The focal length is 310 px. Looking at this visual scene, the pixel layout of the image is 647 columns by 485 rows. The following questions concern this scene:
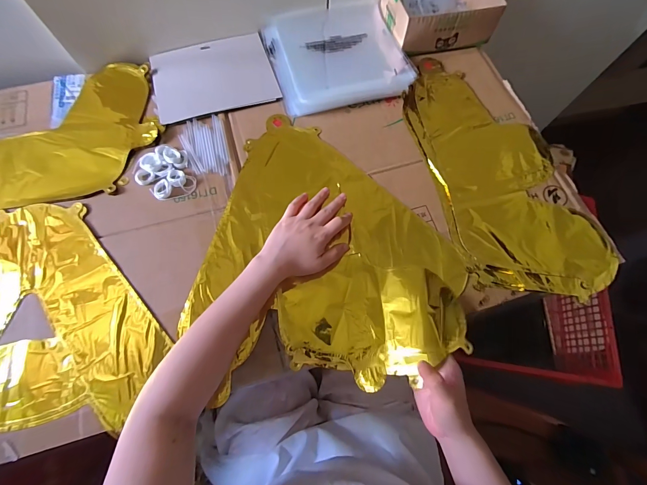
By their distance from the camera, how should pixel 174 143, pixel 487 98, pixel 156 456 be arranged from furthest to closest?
1. pixel 487 98
2. pixel 174 143
3. pixel 156 456

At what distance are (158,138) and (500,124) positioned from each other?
0.574 metres

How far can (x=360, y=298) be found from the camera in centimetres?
43.3

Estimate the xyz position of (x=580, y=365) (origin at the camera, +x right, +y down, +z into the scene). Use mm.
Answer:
(641, 307, 775)

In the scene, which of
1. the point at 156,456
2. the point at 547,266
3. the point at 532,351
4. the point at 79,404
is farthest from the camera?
the point at 532,351

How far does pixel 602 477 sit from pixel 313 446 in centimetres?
67.7

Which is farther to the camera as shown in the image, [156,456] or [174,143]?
[174,143]

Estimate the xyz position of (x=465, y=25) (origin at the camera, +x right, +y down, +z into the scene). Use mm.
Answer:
(252, -384, 549)

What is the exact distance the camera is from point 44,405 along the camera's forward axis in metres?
0.385

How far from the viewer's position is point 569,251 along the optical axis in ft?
1.527

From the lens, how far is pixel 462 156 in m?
0.510

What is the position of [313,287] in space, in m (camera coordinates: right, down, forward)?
(-0.014, 0.063, 0.433)

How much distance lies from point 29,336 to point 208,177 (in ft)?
1.044

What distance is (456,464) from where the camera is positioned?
1.198 ft

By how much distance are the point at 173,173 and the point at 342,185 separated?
0.262m

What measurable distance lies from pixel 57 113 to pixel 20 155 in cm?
9.1

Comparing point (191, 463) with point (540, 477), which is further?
point (540, 477)

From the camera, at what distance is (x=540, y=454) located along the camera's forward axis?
2.428ft

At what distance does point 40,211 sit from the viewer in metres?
0.456

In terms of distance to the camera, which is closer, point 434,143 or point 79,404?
point 79,404

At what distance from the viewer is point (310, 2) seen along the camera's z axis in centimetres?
59.0

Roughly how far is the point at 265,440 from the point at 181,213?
0.377 metres

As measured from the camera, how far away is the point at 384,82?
0.537 m
